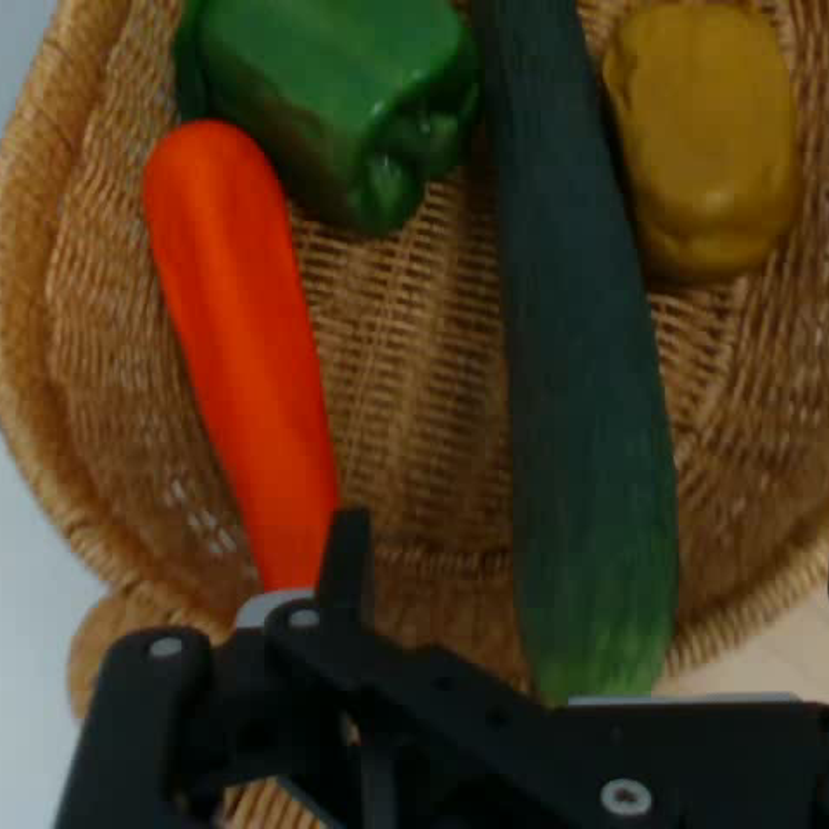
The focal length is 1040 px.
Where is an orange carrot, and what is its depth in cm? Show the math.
Position in the image: (242, 365)
Edges: (188, 369), (312, 341)
Apparent size = sqrt((312 - 188)**2 + (369 - 341)**2) = 127 px
True size ~ 3.6 cm
Distance = focal length * true size / apparent size = 1040 * 3.6 / 127 = 29.5 cm
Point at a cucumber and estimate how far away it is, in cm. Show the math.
Position in the image: (577, 346)
Edges: (506, 353), (654, 342)
Apparent size = sqrt((654 - 506)**2 + (353 - 342)**2) = 148 px
True size ~ 3.8 cm
Distance = focal length * true size / apparent size = 1040 * 3.8 / 148 = 26.7 cm
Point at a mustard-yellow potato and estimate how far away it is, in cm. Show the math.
Position in the image: (705, 137)
Edges: (624, 155), (797, 116)
Apparent size = sqrt((797 - 624)**2 + (155 - 116)**2) = 177 px
True size ~ 5.0 cm
Distance = focal length * true size / apparent size = 1040 * 5.0 / 177 = 29.4 cm
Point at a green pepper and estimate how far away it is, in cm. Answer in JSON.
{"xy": [346, 97], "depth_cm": 30.5}
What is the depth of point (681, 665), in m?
0.254
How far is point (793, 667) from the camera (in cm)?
31.6
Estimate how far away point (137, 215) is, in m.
0.339
